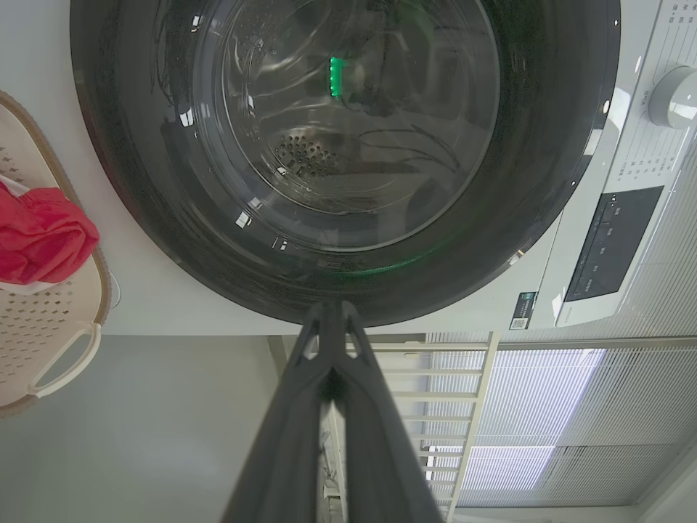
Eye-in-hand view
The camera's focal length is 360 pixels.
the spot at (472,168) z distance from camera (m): 0.365
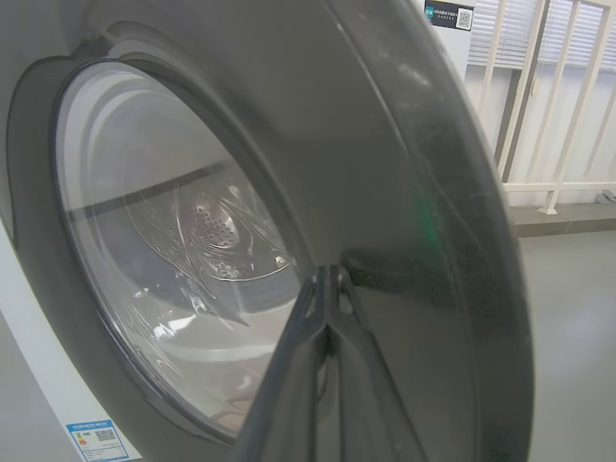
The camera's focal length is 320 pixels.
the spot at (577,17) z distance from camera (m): 1.104
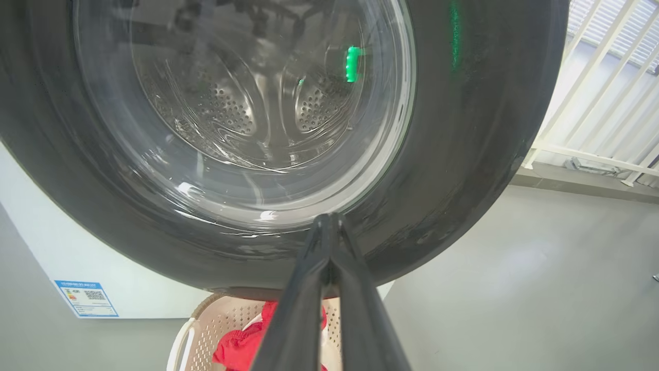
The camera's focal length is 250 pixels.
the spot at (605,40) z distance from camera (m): 1.050
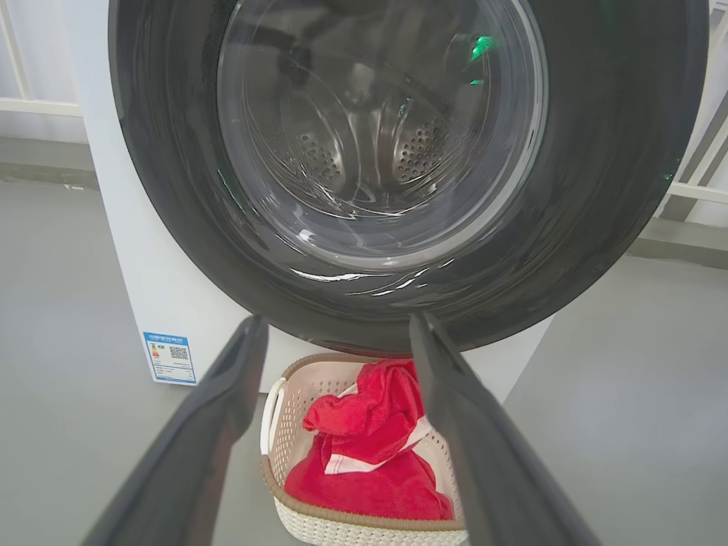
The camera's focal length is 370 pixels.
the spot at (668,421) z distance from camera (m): 0.710
